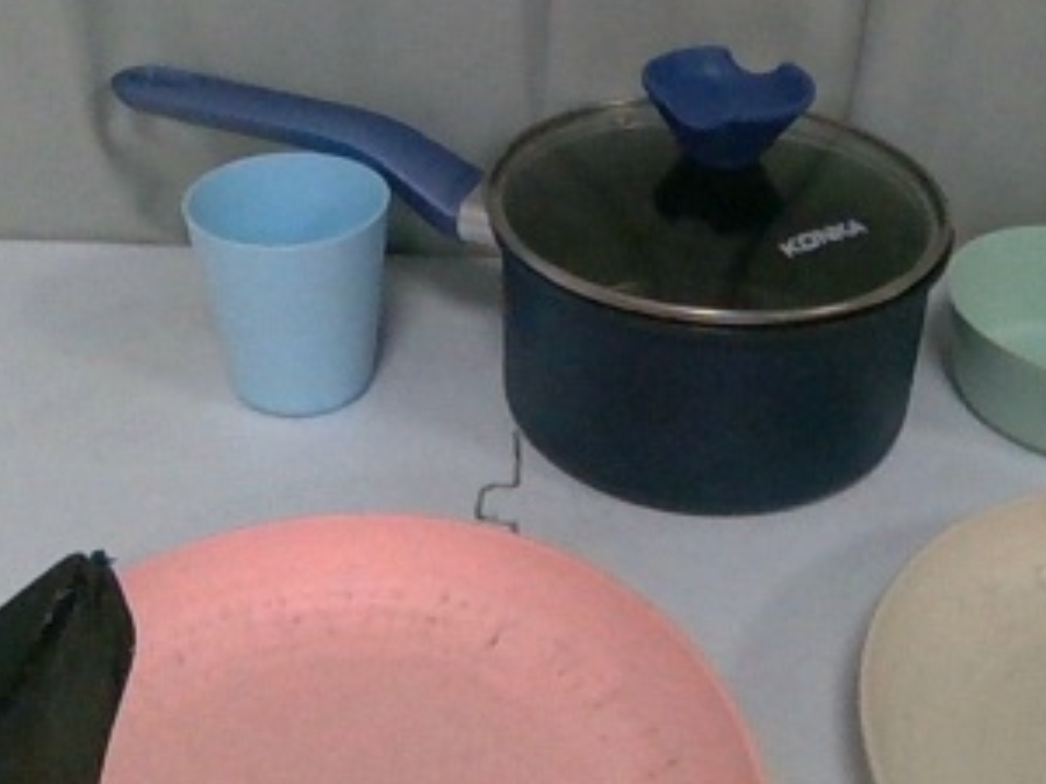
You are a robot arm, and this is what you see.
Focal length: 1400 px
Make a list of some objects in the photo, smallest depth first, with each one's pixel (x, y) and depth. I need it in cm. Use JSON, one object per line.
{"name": "dark blue saucepan", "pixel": [664, 357], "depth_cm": 46.4}
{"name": "light blue cup", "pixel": [231, 196], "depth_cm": 54.3}

